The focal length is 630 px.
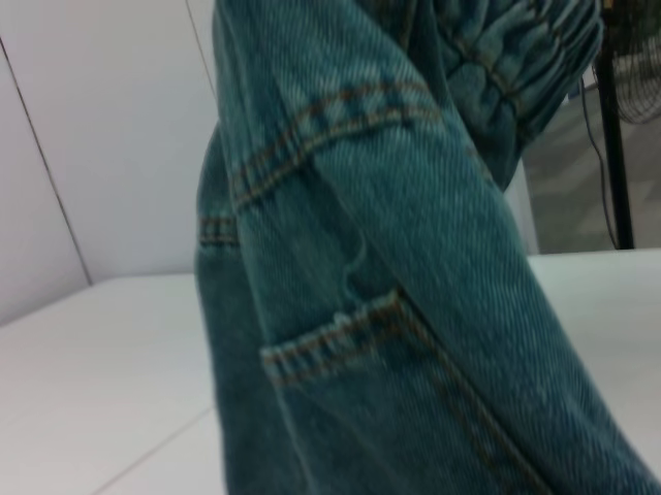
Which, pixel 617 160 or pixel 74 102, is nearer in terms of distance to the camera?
pixel 74 102

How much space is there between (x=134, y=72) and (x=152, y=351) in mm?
425

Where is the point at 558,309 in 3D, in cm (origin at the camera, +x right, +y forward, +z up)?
(18.3, 49.6, -4.7)

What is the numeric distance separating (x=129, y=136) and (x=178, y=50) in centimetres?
16.2

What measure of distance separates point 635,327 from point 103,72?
0.772 m

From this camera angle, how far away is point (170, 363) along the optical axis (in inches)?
24.09

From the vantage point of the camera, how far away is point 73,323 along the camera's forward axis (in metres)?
0.872

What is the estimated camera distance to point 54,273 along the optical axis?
3.305 feet

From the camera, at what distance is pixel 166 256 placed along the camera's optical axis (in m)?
0.980

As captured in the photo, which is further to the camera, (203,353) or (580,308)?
(203,353)

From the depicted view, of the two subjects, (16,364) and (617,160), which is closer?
(16,364)

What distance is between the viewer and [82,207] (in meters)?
1.018

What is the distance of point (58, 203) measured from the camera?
1020 millimetres

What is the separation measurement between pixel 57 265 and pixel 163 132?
30.0cm

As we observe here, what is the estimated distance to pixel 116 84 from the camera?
0.903m

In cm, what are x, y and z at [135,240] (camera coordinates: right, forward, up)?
(-29.7, 99.9, 1.6)

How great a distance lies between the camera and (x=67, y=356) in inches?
28.57

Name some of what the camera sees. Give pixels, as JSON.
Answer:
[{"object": "dark stand", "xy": [614, 134]}, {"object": "gathered waist", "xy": [516, 51]}]
